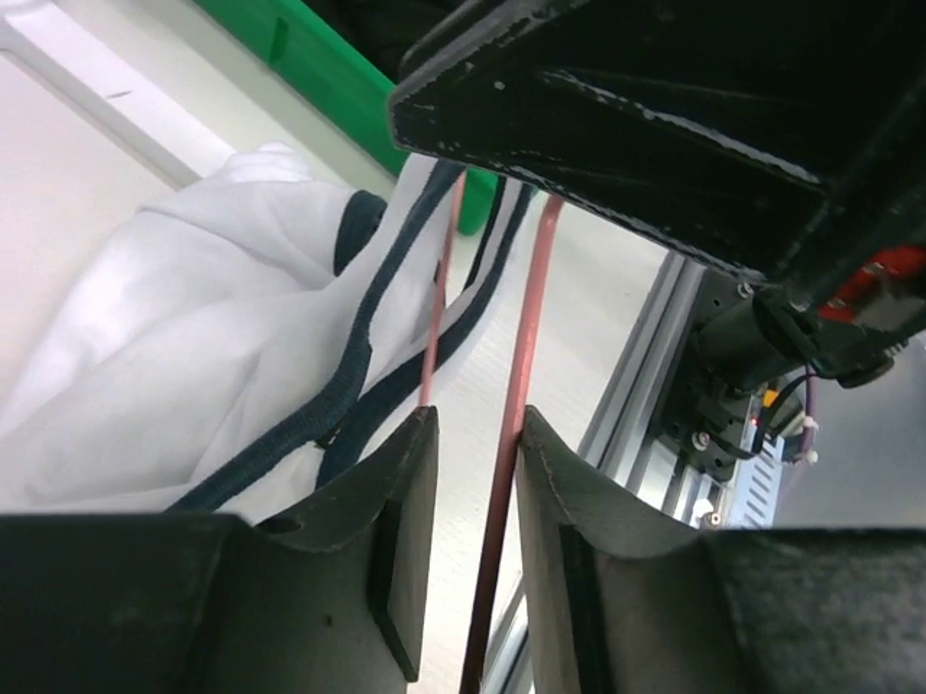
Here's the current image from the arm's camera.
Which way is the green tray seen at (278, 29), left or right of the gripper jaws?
Looks like left.

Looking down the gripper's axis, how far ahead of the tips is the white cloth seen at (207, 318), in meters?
Still 0.066 m.

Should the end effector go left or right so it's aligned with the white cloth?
Left, I think.

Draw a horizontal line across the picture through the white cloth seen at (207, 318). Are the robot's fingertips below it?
Yes.

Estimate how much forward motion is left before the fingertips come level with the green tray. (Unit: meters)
0.285 m more.

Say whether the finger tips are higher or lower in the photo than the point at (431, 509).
In the photo, the finger tips appear higher than the point at (431, 509).

